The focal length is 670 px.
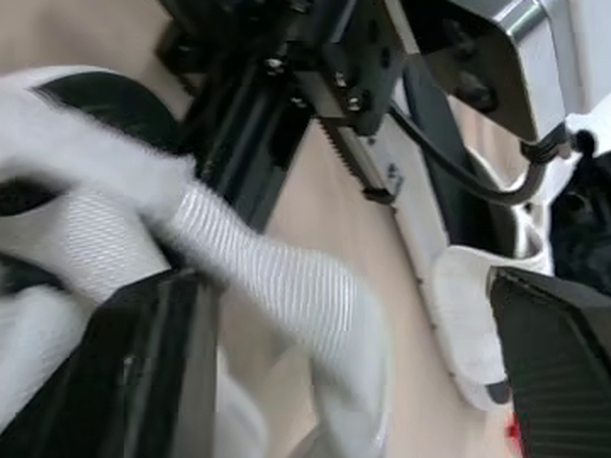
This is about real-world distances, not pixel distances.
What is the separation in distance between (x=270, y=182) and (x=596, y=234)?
2.160 ft

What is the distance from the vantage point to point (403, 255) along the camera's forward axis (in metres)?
0.370

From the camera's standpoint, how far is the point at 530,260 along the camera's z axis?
35.3 cm

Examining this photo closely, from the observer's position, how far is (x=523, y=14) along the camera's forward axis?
13.1 cm

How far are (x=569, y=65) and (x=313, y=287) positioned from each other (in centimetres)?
7.9

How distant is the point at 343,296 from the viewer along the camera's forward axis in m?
0.110

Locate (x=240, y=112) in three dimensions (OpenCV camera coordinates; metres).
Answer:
(-0.016, -0.027, 0.157)

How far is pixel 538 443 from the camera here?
0.282 feet

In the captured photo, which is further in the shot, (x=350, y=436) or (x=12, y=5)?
(x=12, y=5)

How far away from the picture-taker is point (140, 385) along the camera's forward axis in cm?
6.6

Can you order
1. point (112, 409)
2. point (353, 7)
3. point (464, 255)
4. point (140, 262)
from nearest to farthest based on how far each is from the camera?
point (112, 409) → point (140, 262) → point (353, 7) → point (464, 255)

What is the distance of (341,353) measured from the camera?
10.8cm

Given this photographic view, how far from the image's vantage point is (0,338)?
0.087 meters

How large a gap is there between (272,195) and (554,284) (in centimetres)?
8.7

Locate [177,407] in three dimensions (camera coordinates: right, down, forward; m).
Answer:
(-0.013, 0.018, 0.066)

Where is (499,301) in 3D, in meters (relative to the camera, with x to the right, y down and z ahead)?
(0.031, 0.012, 0.107)

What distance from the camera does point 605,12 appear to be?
138 mm

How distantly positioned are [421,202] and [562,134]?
0.165 meters

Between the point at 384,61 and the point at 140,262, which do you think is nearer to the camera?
the point at 140,262

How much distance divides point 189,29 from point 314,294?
0.286ft

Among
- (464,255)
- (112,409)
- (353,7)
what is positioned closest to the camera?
(112,409)

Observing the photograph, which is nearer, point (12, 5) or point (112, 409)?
point (112, 409)

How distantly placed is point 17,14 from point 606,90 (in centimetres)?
13.9
